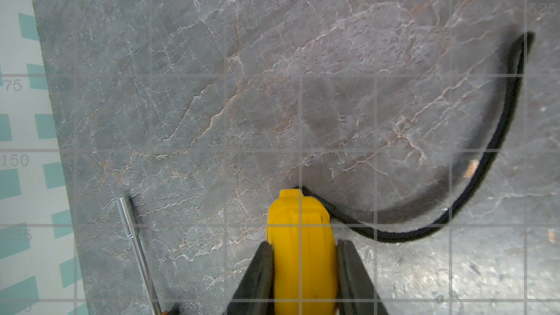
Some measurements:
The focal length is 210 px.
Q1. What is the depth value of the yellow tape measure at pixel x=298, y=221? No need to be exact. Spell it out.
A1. Eighty-two millimetres.

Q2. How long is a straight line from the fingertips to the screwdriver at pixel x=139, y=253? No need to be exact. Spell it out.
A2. One hundred seventy-eight millimetres.

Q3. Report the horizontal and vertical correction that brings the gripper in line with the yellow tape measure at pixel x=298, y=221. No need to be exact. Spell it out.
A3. Left: two millimetres; up: twenty-four millimetres.

